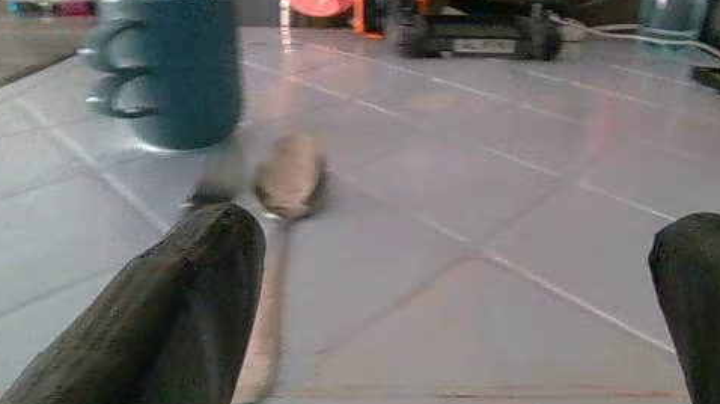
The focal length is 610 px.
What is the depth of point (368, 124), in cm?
46.6
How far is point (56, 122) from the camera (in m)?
0.437
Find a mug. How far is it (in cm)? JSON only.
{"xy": [169, 62], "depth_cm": 36.2}
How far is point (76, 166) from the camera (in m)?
0.360
